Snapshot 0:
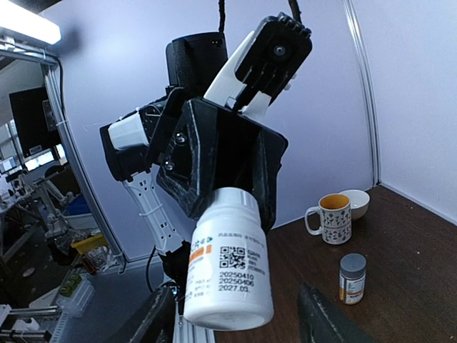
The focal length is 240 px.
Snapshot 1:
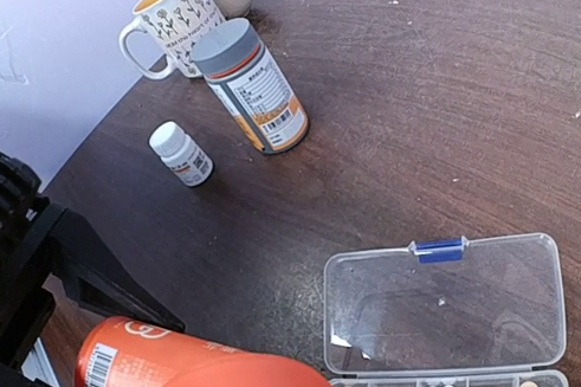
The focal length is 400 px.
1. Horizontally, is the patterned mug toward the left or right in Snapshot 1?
Left.
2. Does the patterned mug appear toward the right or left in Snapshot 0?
Right.
